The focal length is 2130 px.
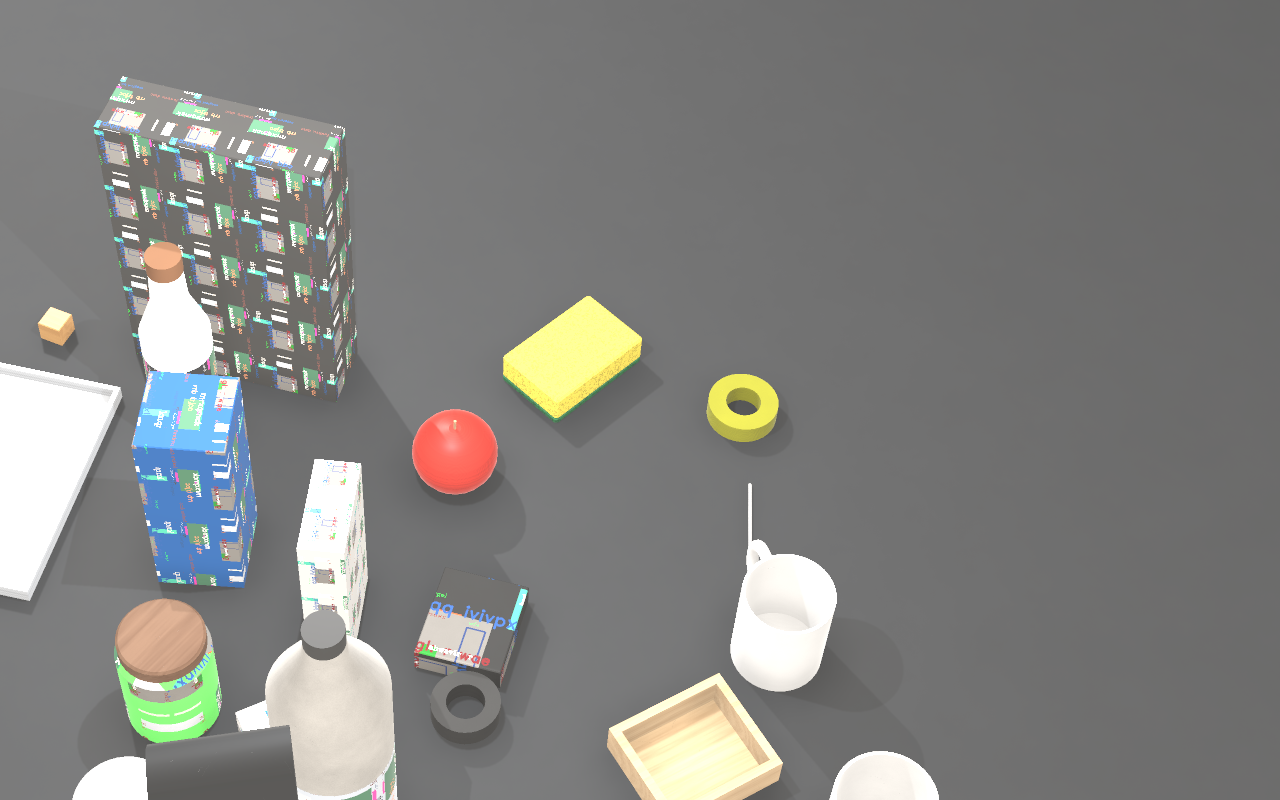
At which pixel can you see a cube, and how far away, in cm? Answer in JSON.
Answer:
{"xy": [56, 326], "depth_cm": 193.5}

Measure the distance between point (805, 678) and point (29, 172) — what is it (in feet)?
2.999

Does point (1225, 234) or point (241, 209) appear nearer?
point (241, 209)

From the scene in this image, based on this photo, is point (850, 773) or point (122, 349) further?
point (122, 349)

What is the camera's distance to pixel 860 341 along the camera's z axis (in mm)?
2019

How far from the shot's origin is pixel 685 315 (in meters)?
2.024

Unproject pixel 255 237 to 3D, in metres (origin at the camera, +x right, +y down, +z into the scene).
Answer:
(-0.321, -0.136, 1.777)

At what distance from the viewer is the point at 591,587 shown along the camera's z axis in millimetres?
1830

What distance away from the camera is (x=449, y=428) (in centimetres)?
183.7

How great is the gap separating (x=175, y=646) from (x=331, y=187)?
39.2 centimetres

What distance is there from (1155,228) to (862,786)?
74.5 centimetres

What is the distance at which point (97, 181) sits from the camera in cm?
207.7

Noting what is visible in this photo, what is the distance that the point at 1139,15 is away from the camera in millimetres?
2331

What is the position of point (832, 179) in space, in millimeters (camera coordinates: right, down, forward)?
(194, -222, 2147)

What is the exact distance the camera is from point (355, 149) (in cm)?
212.7

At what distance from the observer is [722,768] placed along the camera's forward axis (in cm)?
172.9

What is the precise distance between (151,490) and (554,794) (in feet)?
1.323

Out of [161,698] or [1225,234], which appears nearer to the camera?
[161,698]
